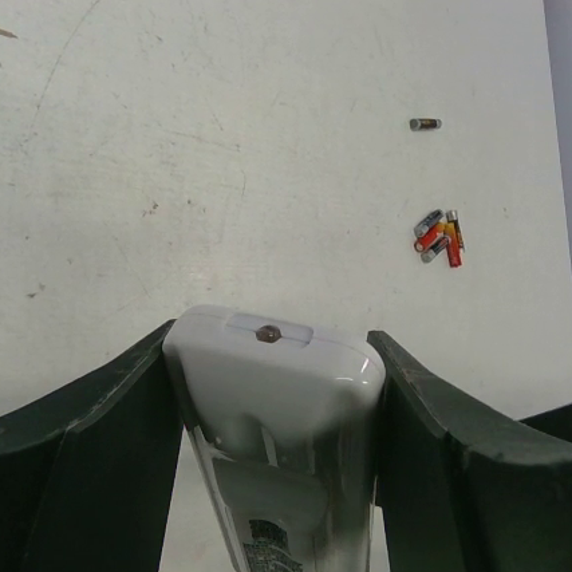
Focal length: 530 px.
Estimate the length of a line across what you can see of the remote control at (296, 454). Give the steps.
Actual size ≈ 4.5 cm
Opposite edges: (192, 445), (372, 461)
Apparent size = √((372 - 192)² + (461 - 445)²) = 181 px
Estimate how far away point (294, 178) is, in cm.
38.2
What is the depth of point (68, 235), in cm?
27.0
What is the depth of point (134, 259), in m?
0.29
